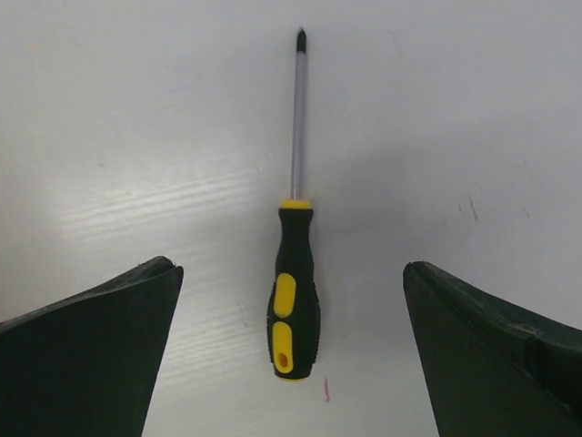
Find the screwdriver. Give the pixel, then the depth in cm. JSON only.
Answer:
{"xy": [295, 206], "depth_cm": 22.1}

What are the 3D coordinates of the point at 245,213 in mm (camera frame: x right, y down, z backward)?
(-27, -3, -232)

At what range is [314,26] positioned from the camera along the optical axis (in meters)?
0.23

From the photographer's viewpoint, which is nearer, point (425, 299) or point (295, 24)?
point (425, 299)

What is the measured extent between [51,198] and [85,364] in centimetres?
17.3

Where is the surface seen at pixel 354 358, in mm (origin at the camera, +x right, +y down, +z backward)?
(39, 87, -243)

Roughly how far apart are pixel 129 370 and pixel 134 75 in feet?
0.57

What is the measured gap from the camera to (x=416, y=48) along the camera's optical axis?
0.23m

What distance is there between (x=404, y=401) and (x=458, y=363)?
169mm

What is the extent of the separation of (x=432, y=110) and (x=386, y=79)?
0.03 metres

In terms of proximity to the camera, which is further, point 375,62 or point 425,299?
point 375,62

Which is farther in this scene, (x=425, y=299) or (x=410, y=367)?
(x=410, y=367)

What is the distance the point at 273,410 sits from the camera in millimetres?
243

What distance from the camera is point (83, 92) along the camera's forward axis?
221 millimetres

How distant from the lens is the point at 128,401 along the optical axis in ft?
0.35

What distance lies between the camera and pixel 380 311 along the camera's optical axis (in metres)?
0.24

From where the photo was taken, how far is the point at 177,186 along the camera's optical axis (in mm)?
229

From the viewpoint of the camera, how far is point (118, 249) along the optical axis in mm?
230
